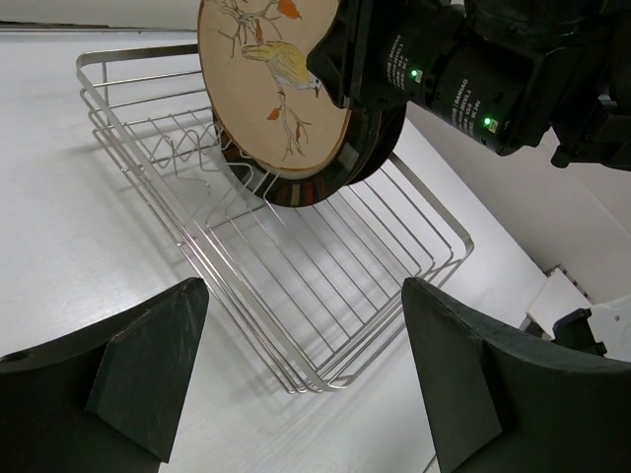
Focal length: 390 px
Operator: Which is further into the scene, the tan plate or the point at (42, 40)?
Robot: the point at (42, 40)
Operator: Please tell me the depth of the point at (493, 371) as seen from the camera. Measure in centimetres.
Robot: about 7.3 cm
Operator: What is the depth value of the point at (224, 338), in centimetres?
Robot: about 39.8 cm
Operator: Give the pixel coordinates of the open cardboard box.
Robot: open cardboard box not visible
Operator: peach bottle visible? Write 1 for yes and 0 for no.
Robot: 0
